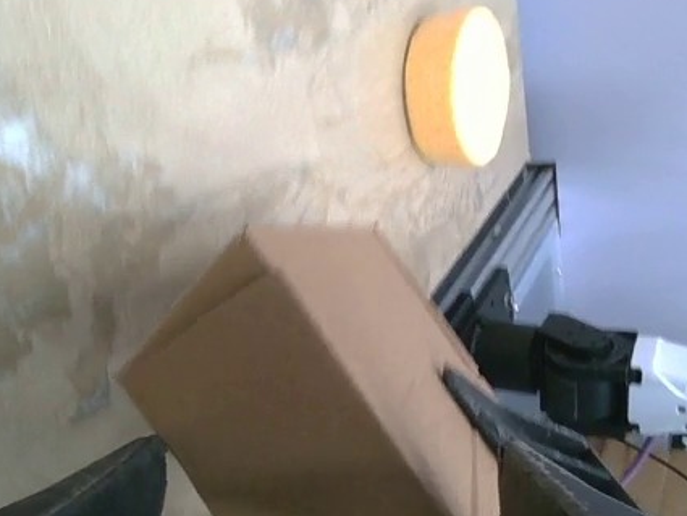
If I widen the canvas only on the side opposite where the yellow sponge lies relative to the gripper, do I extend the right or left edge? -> Left
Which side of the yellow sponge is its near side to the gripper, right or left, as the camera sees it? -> Left
